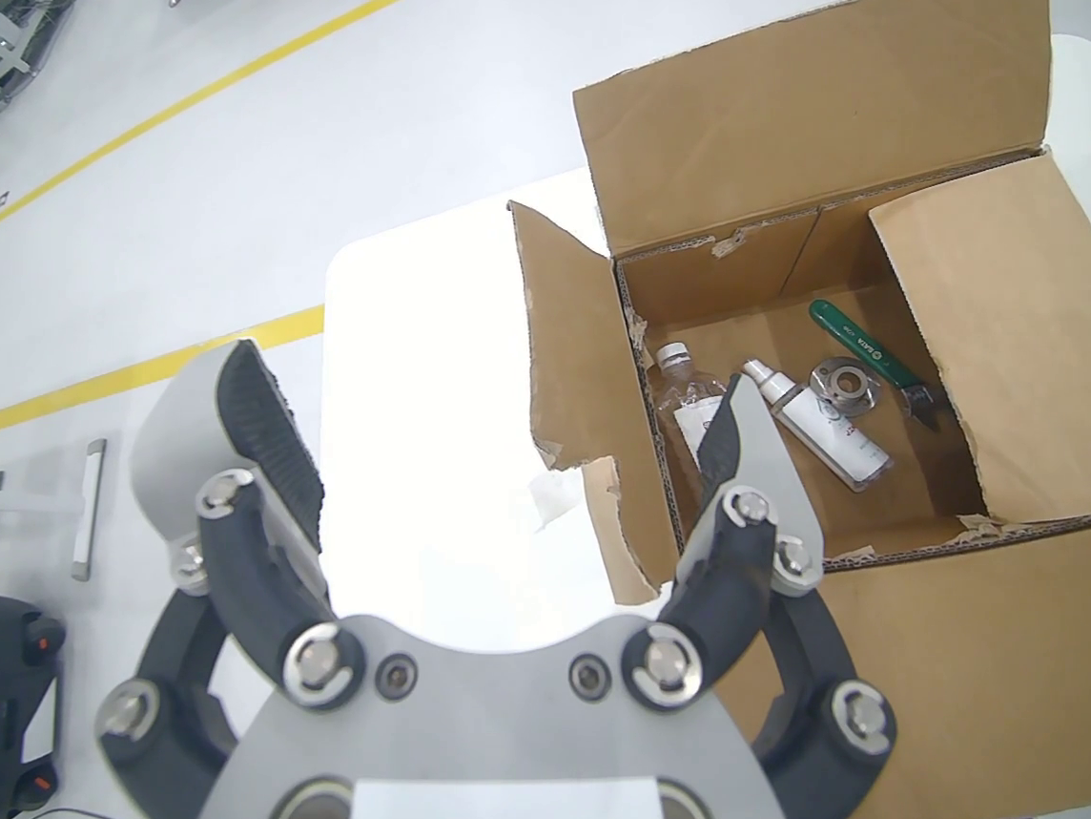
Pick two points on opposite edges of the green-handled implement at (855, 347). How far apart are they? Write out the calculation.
Real span ≈ 13.6 cm
Edges: (809, 311), (937, 411)
Span in the image = √((937 − 809)² + (411 − 311)²) = 162 px
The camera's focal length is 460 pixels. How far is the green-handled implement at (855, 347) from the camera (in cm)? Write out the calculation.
Depth = focal length × real span / span in the image = 460 × 13.6 / 162 = 38.6 cm
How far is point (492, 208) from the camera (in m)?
0.609
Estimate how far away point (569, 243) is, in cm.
31.6
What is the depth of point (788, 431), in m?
0.417
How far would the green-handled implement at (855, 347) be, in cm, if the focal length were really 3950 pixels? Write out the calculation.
Depth = focal length × real span / span in the image = 3950 × 13.6 / 162 = 331.6 cm
